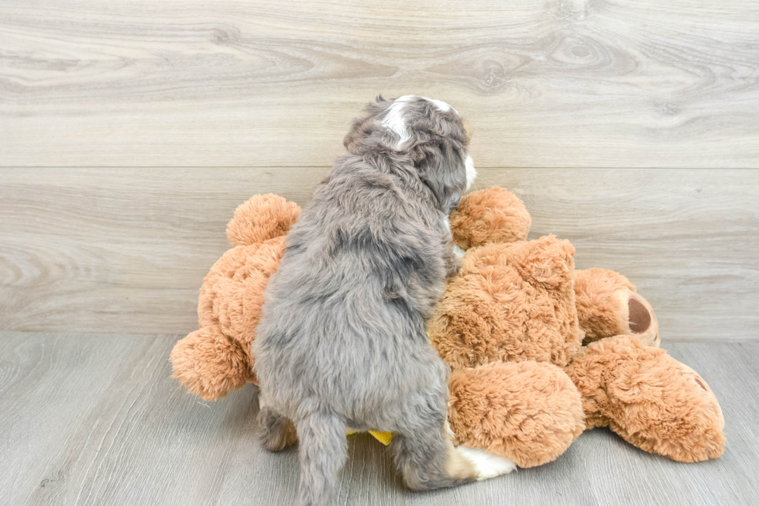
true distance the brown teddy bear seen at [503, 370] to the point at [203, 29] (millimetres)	380
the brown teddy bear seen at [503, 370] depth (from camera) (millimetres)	485
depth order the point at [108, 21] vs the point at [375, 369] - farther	point at [108, 21]
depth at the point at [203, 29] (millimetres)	552
